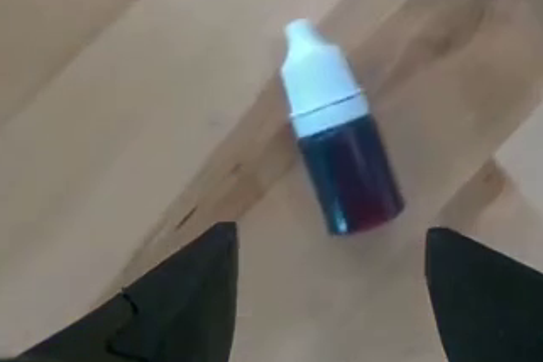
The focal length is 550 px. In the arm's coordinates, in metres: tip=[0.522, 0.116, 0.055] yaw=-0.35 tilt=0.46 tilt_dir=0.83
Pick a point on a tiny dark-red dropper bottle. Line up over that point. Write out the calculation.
Tiny dark-red dropper bottle: at (339, 136)
Going straight down, the gripper lands at: (305, 237)
Gap right in the image ≈ 0.003 m
Gap up in the image ≈ 0.023 m
Image right, in the arm's axes = (cos(yaw), sin(yaw)) = (cos(-0.35), sin(-0.35)) = (0.939, -0.343)
Image up, in the arm's axes = (-sin(yaw), cos(yaw)) = (0.343, 0.939)
Move = gap right × image right + gap up × image up = 0.003 × (0.939, -0.343) + 0.023 × (0.343, 0.939) = (0.011, 0.021) m
New position = tip + move = (0.522, 0.116) + (0.011, 0.021) = (0.533, 0.137) m
Length of the move = √(0.011² + 0.021²) = 0.024 m
Lined up to begin with (within 0.02 m)? 0.024 ≥ 0.02, so no
